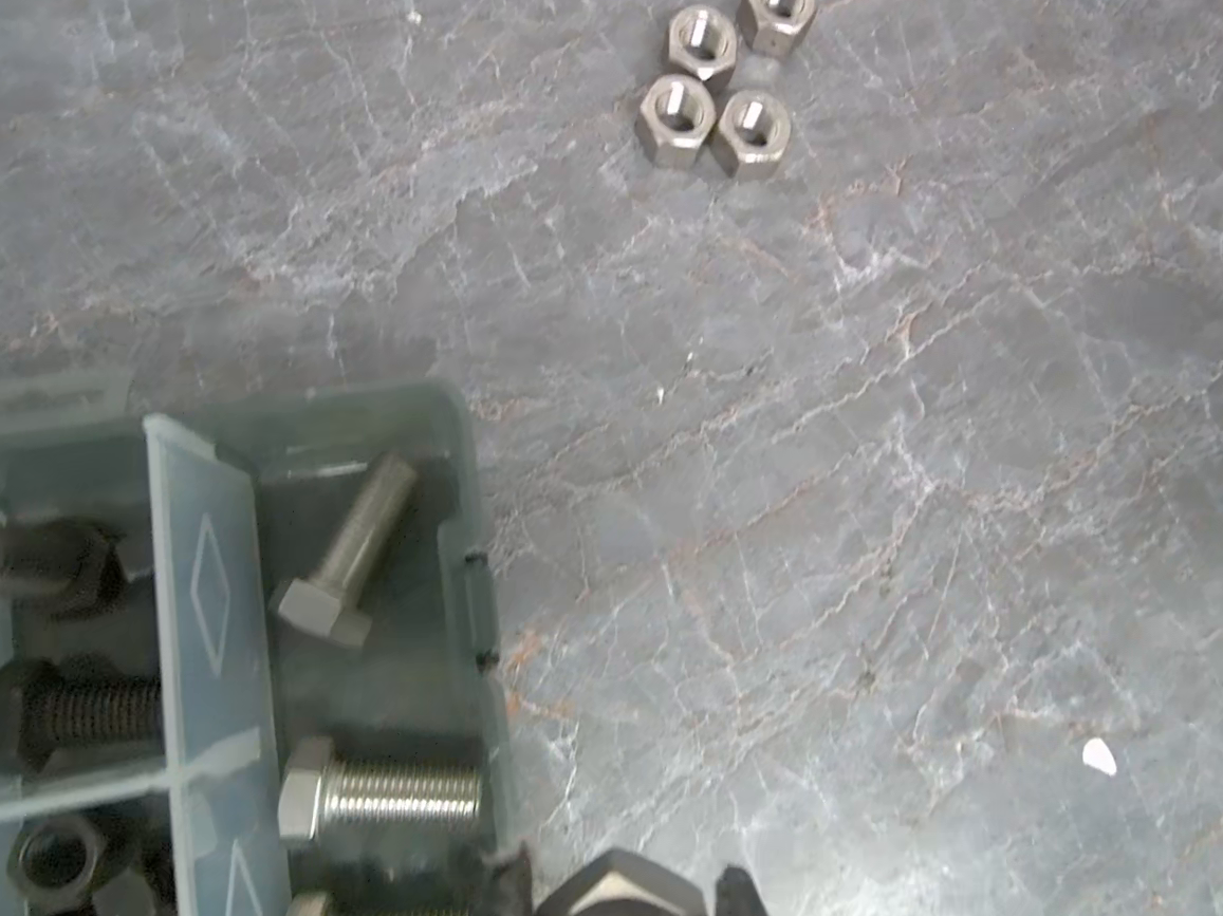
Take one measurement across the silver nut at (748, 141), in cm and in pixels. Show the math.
True size: about 3.0 cm
Edge pixels: (731, 176), (772, 95)
Size in the image = sqrt((772 - 731)^2 + (176 - 95)^2) = 91 px
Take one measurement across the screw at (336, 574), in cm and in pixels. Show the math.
True size: about 4.7 cm
Edge pixels: (316, 636), (374, 462)
Size in the image = sqrt((374 - 316)^2 + (636 - 462)^2) = 183 px
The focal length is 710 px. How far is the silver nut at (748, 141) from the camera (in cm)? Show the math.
Depth = focal length * true size / size in the image = 710 * 3.0 / 91 = 23.4 cm
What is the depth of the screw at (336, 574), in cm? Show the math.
Depth = focal length * true size / size in the image = 710 * 4.7 / 183 = 18.2 cm
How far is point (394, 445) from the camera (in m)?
0.199
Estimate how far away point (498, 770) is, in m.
0.193
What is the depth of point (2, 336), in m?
0.208
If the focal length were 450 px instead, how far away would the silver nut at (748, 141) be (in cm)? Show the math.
Depth = focal length * true size / size in the image = 450 * 3.0 / 91 = 14.8 cm
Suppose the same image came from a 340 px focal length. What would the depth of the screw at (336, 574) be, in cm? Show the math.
Depth = focal length * true size / size in the image = 340 * 4.7 / 183 = 8.7 cm
